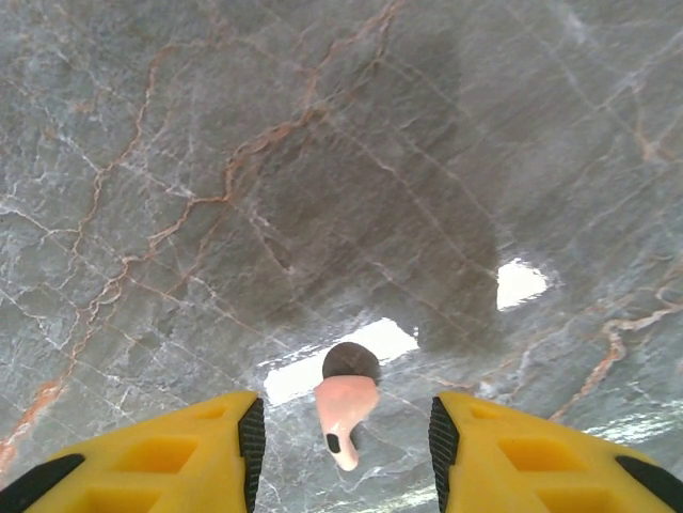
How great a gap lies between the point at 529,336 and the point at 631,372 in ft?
0.091

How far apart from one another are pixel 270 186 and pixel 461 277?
5.0 cm

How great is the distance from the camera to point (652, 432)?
0.109m

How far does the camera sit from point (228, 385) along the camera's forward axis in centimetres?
11.7

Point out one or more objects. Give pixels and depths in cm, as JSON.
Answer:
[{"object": "salmon-pink stemmed earbud", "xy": [346, 404], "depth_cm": 10.6}]

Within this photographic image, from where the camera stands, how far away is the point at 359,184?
0.094 meters

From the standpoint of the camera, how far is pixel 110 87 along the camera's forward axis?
3.63 inches

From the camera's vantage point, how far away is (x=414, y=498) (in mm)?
124

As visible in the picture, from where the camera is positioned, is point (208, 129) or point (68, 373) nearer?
point (208, 129)

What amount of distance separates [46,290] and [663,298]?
6.14 inches

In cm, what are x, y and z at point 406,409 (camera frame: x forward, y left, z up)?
(11.4, -1.6, -4.3)

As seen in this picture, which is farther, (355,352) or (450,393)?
(355,352)

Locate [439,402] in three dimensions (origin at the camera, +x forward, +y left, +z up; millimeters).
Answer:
(83, -19, -30)

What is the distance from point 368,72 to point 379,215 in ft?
0.101

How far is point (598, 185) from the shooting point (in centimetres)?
8.9

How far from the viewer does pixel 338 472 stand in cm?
12.4

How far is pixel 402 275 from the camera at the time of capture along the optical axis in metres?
0.101

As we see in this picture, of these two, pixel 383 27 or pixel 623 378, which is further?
pixel 623 378
